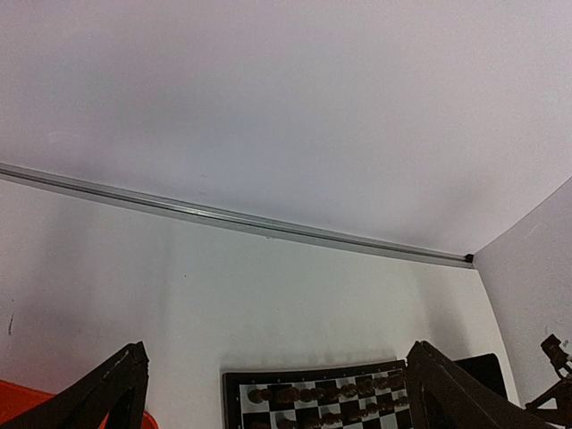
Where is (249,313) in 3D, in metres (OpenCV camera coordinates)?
(-0.035, 0.133, 0.367)

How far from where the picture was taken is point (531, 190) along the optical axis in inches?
20.92

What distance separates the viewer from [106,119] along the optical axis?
1.025ft

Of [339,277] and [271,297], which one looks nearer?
[271,297]

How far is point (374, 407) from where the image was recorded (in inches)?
12.66

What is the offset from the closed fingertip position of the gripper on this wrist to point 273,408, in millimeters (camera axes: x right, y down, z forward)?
(-3, 169, 192)

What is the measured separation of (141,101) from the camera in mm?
303

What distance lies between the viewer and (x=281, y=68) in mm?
294

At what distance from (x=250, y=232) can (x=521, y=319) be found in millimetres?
717

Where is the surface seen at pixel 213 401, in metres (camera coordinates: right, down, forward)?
(-0.069, 0.209, 0.277)

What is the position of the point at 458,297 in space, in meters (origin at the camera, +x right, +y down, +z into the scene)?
(0.410, 0.203, 0.586)

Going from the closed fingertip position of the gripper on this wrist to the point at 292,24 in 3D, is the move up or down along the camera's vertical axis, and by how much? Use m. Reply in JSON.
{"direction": "up", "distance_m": 0.230}

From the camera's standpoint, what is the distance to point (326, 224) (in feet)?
1.746

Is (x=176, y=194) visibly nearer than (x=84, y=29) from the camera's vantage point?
No

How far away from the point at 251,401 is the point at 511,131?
0.542 meters

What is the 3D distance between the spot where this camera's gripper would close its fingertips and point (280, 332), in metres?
0.294

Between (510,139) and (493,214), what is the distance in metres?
0.255

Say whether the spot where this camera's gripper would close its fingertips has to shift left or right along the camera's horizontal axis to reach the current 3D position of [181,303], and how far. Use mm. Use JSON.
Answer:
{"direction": "left", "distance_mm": 113}

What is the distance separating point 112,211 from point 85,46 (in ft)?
0.703

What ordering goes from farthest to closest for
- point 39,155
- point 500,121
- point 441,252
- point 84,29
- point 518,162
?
point 441,252, point 518,162, point 500,121, point 39,155, point 84,29

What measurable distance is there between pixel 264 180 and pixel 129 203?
19.6 centimetres

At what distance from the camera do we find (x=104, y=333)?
270 mm

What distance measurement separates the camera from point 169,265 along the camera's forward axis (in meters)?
0.357

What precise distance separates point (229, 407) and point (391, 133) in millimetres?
387

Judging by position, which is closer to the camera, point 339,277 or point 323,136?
point 323,136

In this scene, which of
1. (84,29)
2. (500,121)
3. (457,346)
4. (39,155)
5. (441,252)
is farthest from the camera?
(441,252)

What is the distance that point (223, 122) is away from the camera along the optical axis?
1.125ft
